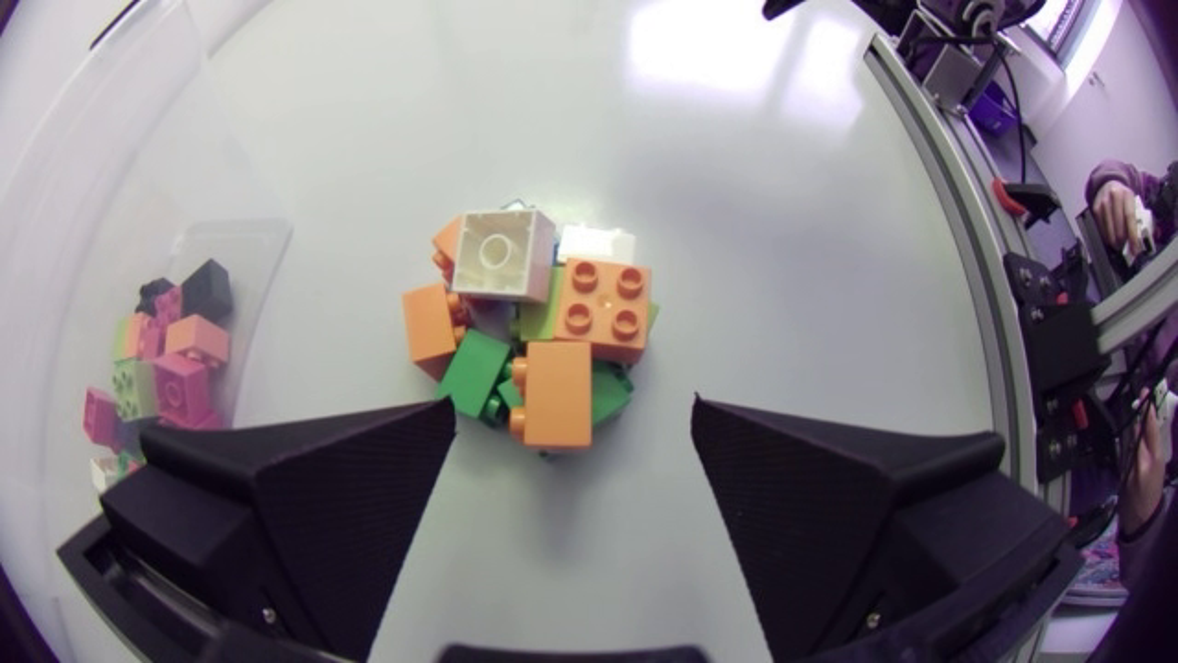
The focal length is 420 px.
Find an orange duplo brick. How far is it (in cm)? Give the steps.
Location: (554, 374)
Opposite edges: (549, 450), (553, 341)
Apparent size = sqrt((553 - 549)^2 + (450 - 341)^2) = 109 px
Physical size: about 3.3 cm
Distance from the camera = focal length * physical size / apparent size = 420 * 3.3 / 109 = 12.7 cm
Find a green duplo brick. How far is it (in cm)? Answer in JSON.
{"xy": [481, 358], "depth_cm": 15.5}
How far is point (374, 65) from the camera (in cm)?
29.3
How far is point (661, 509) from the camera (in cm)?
16.0
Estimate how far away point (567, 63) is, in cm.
28.0
